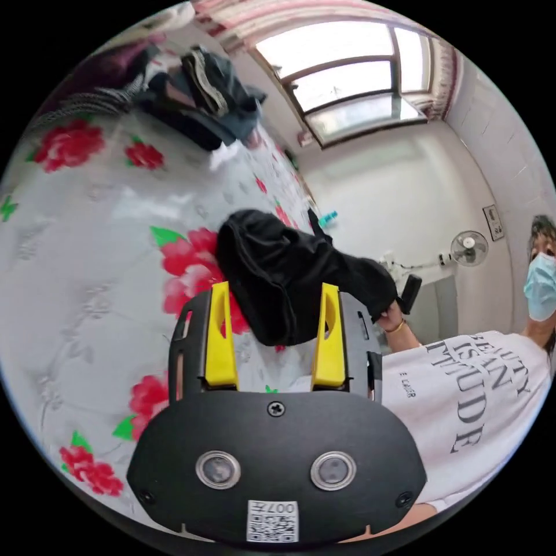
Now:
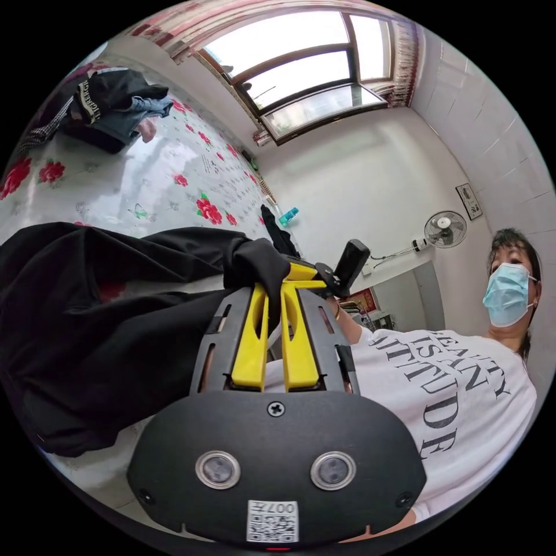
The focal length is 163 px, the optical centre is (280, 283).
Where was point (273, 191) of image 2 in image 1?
[313, 193]
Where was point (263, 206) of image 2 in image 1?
[310, 209]
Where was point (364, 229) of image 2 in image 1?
[396, 238]
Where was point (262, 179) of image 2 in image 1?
[303, 179]
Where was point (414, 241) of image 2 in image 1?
[441, 255]
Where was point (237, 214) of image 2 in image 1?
[296, 218]
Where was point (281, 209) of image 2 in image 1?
[320, 210]
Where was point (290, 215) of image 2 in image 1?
[329, 217]
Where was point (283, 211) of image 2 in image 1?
[322, 213]
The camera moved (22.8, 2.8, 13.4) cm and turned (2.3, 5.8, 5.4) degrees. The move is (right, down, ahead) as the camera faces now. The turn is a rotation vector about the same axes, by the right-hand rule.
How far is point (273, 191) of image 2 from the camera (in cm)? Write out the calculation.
Match in image 1: (313, 193)
Lens distortion: too large to triangulate
Depth ≈ 204.4 cm
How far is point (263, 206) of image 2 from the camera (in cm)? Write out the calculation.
Match in image 1: (310, 209)
Lens distortion: too large to triangulate
Depth ≈ 142.7 cm
